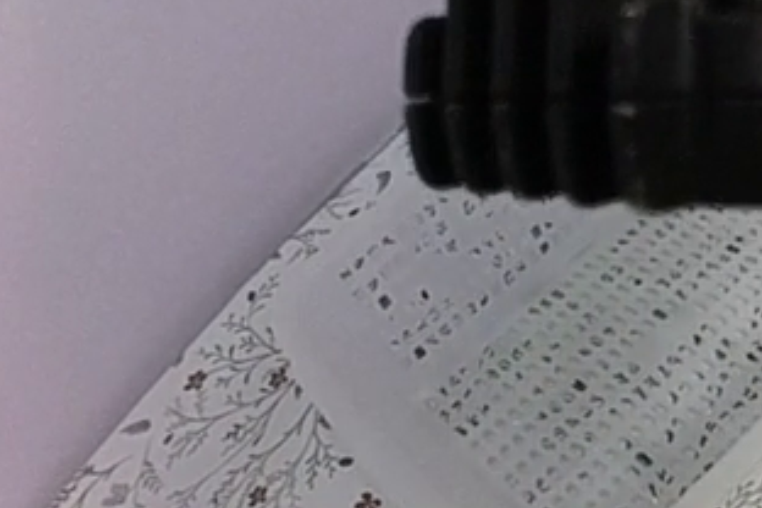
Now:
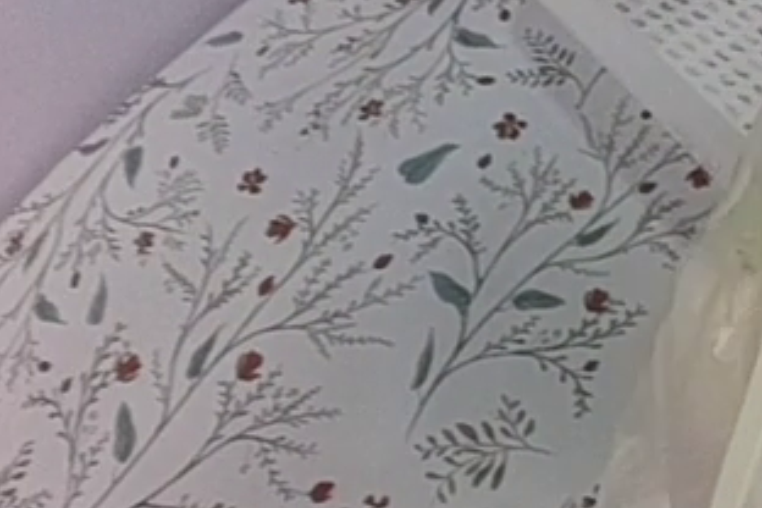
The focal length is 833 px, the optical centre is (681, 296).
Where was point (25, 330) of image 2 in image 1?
out of view
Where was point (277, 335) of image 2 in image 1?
out of view
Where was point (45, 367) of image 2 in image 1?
out of view
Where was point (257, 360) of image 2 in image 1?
out of view
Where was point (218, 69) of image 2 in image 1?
[135, 458]
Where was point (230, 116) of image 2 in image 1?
[148, 504]
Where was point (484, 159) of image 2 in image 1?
out of view
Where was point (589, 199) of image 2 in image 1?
out of view
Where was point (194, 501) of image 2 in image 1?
out of view
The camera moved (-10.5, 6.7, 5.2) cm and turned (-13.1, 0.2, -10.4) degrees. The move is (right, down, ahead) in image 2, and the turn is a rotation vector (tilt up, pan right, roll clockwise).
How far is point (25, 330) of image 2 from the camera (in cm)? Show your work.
Same point in image 1: out of view, so can't triangulate
Depth by eye ≈ 35.8 cm
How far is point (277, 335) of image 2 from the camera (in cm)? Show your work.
Same point in image 1: out of view, so can't triangulate
Depth by eye ≈ 35.3 cm
